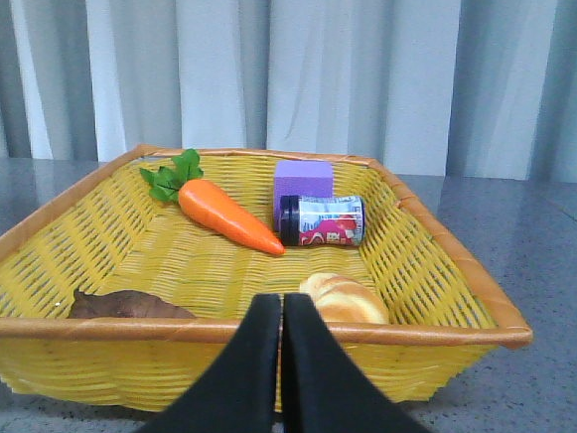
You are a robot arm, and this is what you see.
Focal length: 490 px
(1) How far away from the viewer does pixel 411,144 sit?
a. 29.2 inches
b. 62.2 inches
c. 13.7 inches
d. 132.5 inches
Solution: a. 29.2 inches
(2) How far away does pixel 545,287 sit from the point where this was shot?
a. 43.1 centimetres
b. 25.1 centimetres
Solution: a. 43.1 centimetres
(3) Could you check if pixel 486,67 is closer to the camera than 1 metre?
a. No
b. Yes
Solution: b. Yes
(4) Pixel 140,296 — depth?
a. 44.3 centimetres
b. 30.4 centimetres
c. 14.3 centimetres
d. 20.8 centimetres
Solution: b. 30.4 centimetres
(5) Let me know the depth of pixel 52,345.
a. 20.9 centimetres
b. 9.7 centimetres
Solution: a. 20.9 centimetres
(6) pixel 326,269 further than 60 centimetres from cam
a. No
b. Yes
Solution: a. No
